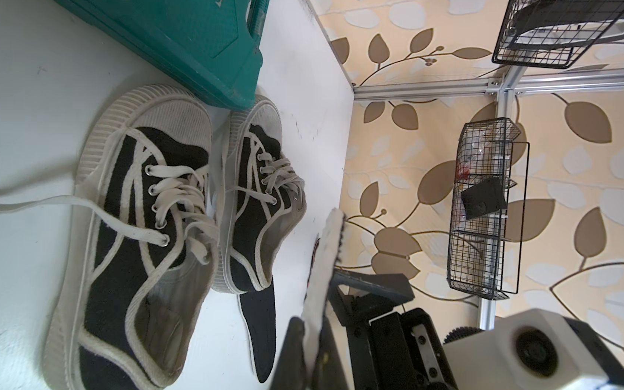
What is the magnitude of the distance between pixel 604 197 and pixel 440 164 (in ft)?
1.127

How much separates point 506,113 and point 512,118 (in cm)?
2.8

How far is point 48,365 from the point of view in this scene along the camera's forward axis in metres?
0.176

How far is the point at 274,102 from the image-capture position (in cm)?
40.5

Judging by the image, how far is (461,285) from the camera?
2.125 ft

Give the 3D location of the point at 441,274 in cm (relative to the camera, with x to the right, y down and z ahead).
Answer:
(35.7, 20.4, 69.1)

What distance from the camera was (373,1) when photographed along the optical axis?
48.6 centimetres

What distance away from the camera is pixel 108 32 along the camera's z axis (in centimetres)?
18.4

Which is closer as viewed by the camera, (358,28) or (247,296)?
(247,296)

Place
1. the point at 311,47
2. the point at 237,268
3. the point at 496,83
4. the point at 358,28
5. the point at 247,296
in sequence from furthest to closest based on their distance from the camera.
1. the point at 496,83
2. the point at 358,28
3. the point at 311,47
4. the point at 247,296
5. the point at 237,268

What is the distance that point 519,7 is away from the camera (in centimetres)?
27.5

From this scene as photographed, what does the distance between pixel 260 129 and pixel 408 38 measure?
1.509 ft

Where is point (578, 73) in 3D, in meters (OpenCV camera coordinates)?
(0.638, -0.274, 0.593)

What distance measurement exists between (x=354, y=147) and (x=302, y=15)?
42.9 cm

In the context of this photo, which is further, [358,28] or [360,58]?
[360,58]

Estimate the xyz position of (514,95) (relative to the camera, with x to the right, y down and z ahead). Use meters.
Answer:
(0.534, -0.247, 0.657)

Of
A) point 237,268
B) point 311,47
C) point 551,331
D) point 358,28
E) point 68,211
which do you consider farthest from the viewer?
point 358,28

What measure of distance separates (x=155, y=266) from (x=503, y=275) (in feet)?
2.500

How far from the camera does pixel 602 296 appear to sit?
560 millimetres

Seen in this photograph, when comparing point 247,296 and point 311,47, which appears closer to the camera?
point 247,296

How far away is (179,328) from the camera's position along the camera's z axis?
0.704ft

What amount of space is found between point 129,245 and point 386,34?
620mm

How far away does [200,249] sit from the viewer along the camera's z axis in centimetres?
19.0
